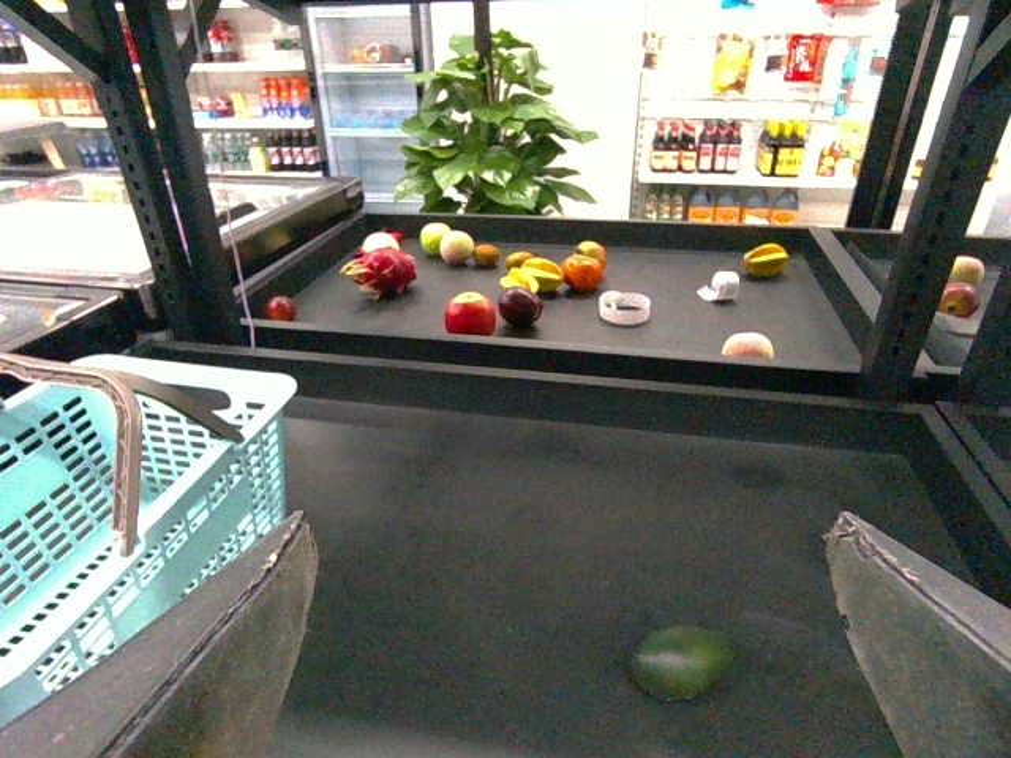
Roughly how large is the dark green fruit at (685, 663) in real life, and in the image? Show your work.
Real size ≈ 8.2 cm
Endpoints: (631, 663), (729, 663)
Size in pixels = 729 - 631 = 98 px
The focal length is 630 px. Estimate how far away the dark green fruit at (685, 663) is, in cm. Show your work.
Depth = focal length * real size / size in pixels = 630 * 8.2 / 98 = 52.7 cm
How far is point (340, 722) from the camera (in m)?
0.526
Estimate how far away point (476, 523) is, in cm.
72.6
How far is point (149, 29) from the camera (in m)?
0.808
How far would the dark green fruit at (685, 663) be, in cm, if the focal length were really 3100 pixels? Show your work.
Depth = focal length * real size / size in pixels = 3100 * 8.2 / 98 = 259.4 cm
